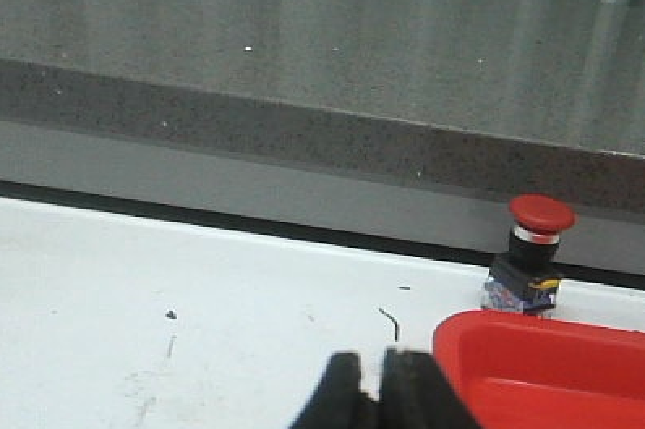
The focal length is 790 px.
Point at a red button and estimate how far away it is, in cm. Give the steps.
Pixel: (540, 214)
Opposite edges: (512, 213), (572, 213)
Span in pixels = 572 − 512 = 60 px
Real span ≈ 3.5 cm
Depth = focal length × real span ÷ span in pixels = 790 × 3.5 ÷ 60 = 46.1 cm
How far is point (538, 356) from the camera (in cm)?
42.5
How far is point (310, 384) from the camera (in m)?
0.405
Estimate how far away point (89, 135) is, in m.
0.524
